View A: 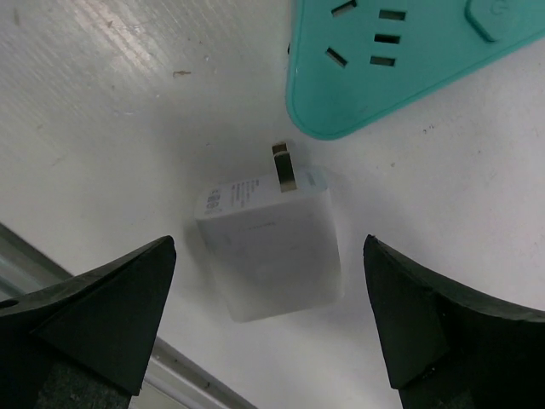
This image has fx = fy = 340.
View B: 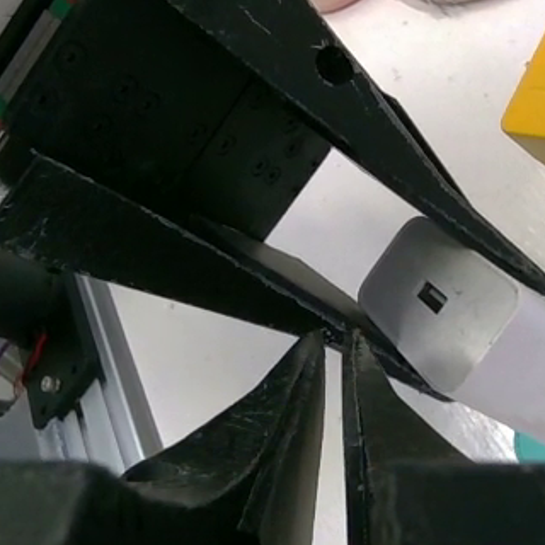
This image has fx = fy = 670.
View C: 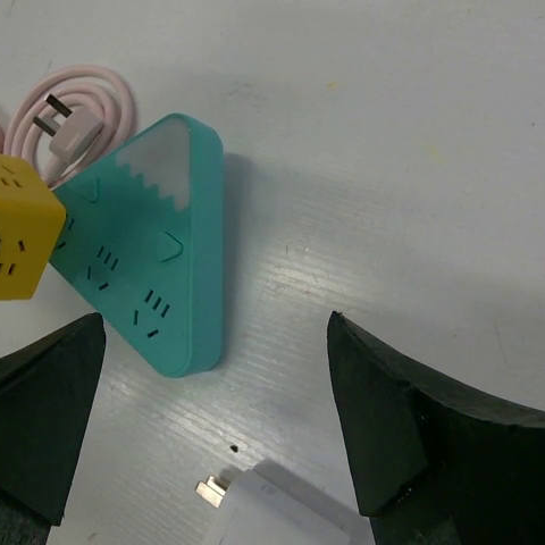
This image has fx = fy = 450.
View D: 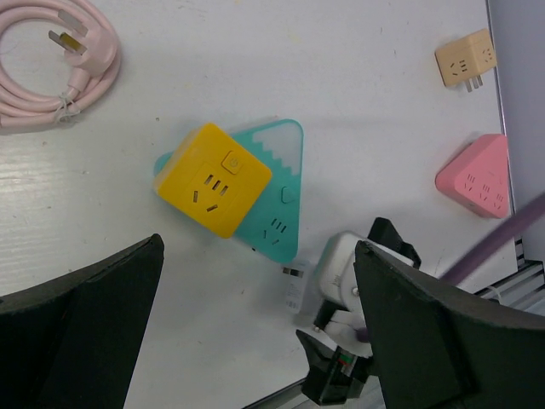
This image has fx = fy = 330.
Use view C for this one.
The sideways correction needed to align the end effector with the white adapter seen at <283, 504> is 30 mm right.
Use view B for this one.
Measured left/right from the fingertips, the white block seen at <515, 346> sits 41 mm right.
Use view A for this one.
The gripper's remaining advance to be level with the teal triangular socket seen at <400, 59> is 17 mm.
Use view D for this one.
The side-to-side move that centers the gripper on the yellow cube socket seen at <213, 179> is 33 mm left.
